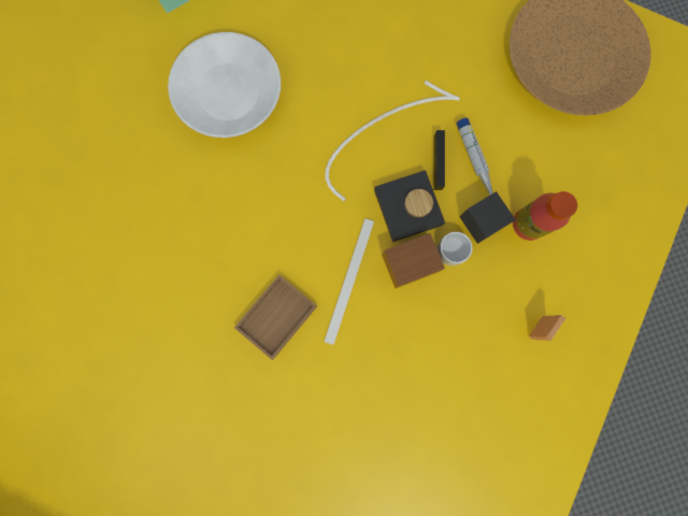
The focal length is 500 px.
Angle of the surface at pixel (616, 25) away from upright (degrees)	65
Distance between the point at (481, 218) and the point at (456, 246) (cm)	5.4
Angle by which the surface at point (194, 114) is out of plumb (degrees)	53
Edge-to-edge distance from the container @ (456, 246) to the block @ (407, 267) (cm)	0.6
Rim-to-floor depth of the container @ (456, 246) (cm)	2.5
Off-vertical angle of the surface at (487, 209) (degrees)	90
